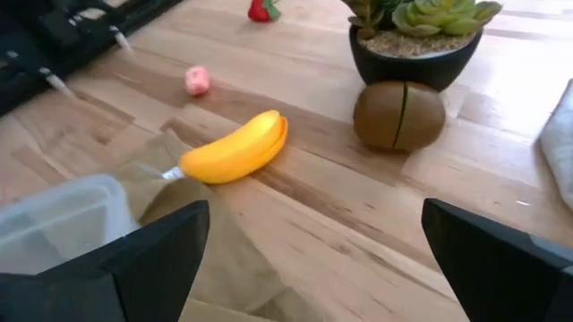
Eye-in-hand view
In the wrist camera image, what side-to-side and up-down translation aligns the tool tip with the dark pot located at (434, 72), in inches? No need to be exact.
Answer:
Right: 4 inches / up: 2 inches
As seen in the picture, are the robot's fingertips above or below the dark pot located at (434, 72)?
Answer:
Below
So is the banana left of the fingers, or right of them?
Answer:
Left
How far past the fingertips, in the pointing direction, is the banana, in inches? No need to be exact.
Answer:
Approx. 4 inches
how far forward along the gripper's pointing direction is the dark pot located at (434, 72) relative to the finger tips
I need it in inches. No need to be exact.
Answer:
Approx. 5 inches
